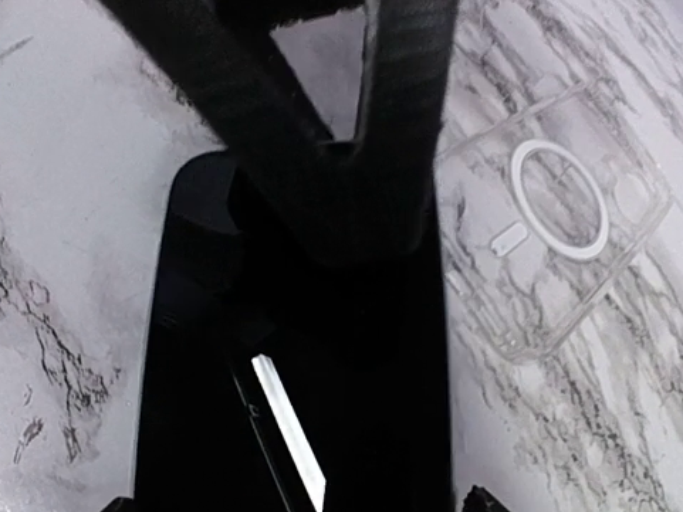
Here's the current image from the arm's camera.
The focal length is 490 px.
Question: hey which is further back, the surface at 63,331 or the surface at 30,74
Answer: Farther: the surface at 30,74

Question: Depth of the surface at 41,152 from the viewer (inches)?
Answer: That's 4.8 in.

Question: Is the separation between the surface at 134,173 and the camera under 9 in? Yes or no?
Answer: yes

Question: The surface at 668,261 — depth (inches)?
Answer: I'd say 8.2 in.

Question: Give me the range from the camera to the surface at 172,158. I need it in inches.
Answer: Its depth is about 5.4 in.

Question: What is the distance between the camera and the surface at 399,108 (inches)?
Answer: Approximately 2.6 in.

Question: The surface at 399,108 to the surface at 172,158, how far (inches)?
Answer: They're about 3.6 in apart.

